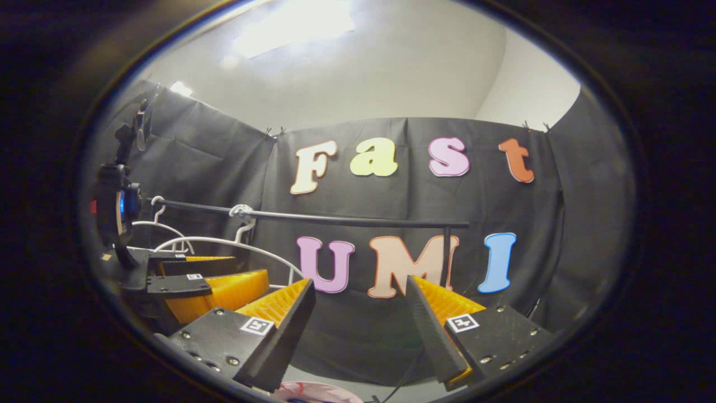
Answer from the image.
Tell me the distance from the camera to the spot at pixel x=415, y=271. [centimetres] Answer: 62.5
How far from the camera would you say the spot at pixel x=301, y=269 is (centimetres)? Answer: 77.2
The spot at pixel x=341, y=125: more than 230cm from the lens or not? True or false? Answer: false
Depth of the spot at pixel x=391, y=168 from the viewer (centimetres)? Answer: 80.5
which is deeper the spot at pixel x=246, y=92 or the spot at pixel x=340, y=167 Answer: spot at pixel x=246, y=92
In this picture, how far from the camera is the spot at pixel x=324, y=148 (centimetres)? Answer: 97.3
